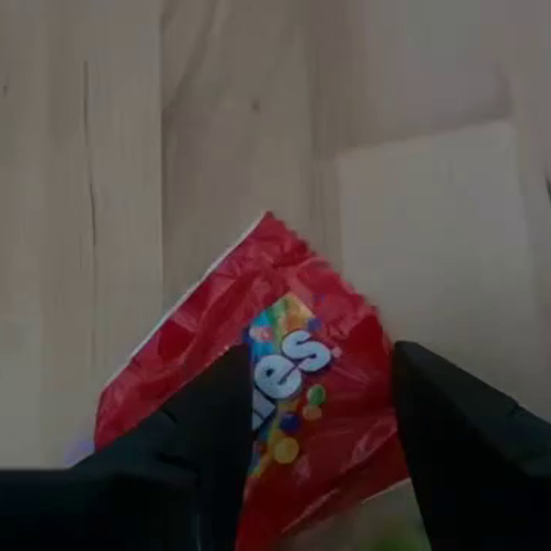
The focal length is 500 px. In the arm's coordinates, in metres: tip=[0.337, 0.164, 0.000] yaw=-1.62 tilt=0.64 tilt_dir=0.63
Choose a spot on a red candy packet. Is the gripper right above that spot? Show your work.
Red candy packet: at (271, 300)
Spot straight below the gripper: (314, 362)
Error right in the image: about -0.010 m
Error up in the image: about 0.015 m
Image right, in the arm's axes = (cos(yaw), sin(yaw)) = (cos(-1.62), sin(-1.62)) = (-0.049, -0.999)
Image up, in the arm's axes = (-sin(yaw), cos(yaw)) = (0.999, -0.049)
Move = error right * image right + error up * image up = -0.010 * (-0.049, -0.999) + 0.015 * (0.999, -0.049) = (0.015, 0.009) m
Goal = tip + move = (0.337, 0.164) + (0.015, 0.009) = (0.352, 0.173) m
Length of the move = sqrt(0.015^2 + 0.009^2) = 0.017 m
Lined up (within 0.02 m)? 0.017 < 0.02, so yes
